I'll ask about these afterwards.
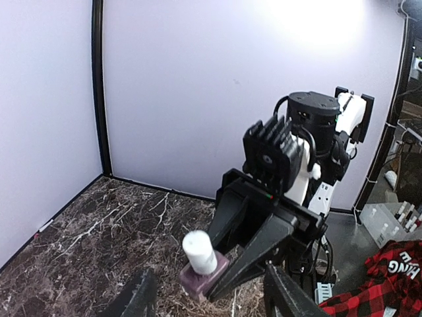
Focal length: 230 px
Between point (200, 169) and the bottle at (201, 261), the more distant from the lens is point (200, 169).
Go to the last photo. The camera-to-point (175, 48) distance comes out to 25.3 inches.
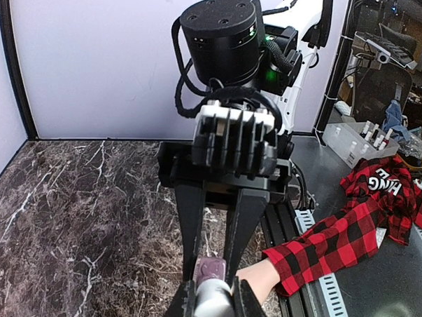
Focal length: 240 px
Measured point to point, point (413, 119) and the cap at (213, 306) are 145.3 inches apart.
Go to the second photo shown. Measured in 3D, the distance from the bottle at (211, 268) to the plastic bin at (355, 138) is 28.3 inches.
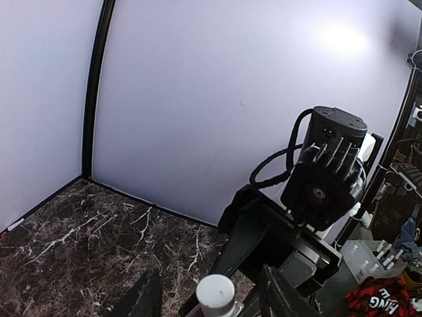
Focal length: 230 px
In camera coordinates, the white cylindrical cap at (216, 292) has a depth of 3.2 inches.
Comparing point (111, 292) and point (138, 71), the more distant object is point (138, 71).
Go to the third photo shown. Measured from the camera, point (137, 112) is 28.0 inches away.
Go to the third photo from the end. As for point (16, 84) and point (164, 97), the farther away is point (164, 97).
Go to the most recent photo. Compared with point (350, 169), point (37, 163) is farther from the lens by 18.4 inches.
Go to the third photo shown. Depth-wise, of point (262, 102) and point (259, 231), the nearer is point (259, 231).
